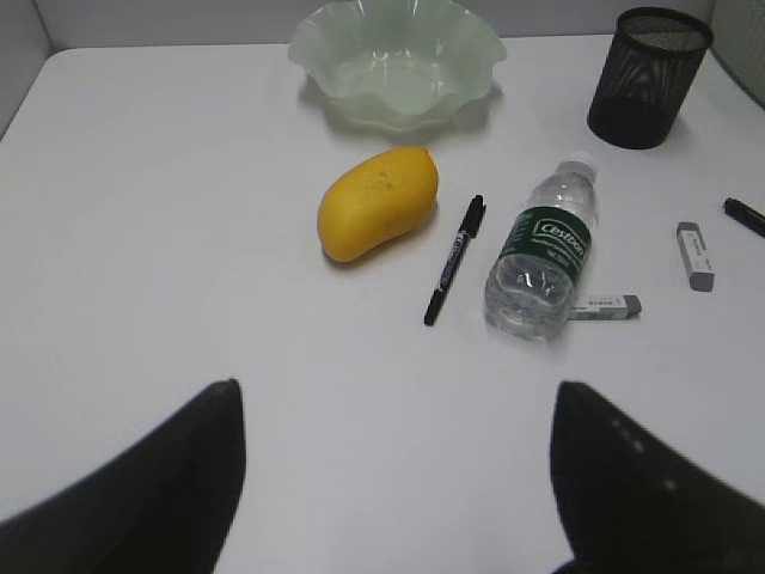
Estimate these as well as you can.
On a mirror-reversed display of this view, which side of the mango would the eraser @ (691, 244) show up on, left or right? -> left
Would turning the camera to the left make the eraser drift toward the edge of the frame? -> yes
Scanning the photo from its right edge to its left, does the centre come after or before the bottle @ (534, 274)? -> after
